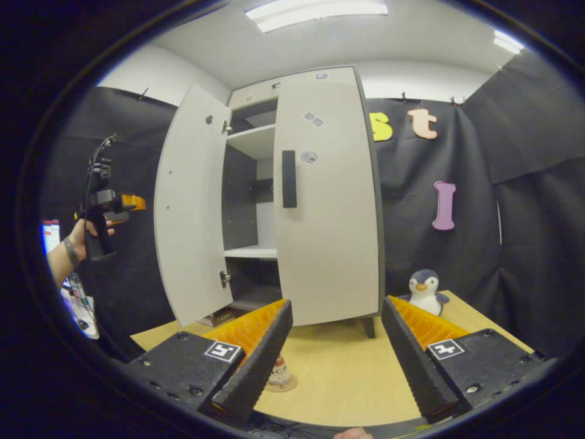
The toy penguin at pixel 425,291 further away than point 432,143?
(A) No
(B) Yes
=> (A) No
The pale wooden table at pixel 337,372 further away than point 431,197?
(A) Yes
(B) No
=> (B) No
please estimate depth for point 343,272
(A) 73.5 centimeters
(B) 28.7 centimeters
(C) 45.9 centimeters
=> (C) 45.9 centimeters
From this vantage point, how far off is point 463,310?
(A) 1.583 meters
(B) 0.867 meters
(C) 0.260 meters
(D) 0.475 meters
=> (D) 0.475 meters
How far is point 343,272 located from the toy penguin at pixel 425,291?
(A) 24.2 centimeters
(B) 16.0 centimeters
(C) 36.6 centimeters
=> (C) 36.6 centimeters
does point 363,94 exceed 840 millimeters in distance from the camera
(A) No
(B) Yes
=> (A) No
